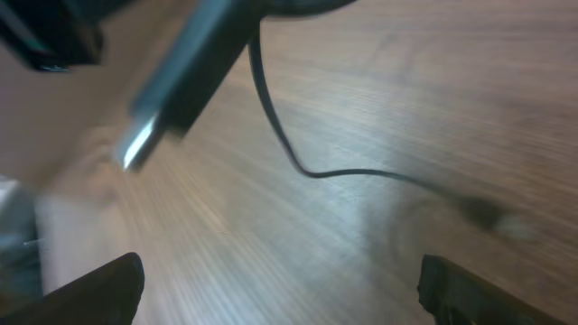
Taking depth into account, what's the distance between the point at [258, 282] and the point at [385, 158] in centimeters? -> 14.2 cm
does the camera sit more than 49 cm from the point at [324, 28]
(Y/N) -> N
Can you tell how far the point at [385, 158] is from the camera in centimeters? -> 22.1 cm
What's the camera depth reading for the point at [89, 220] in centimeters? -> 47.8 cm
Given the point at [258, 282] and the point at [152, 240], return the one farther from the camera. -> the point at [152, 240]
